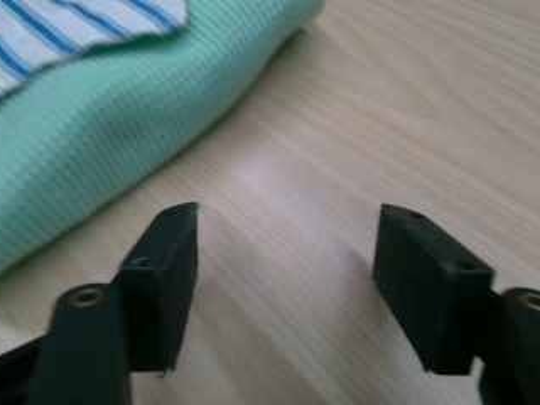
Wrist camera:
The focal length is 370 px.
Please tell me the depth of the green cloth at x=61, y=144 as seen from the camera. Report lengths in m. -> 0.098
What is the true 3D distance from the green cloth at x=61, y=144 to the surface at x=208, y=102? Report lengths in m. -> 0.049
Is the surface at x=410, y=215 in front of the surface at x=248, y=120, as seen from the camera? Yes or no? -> Yes.
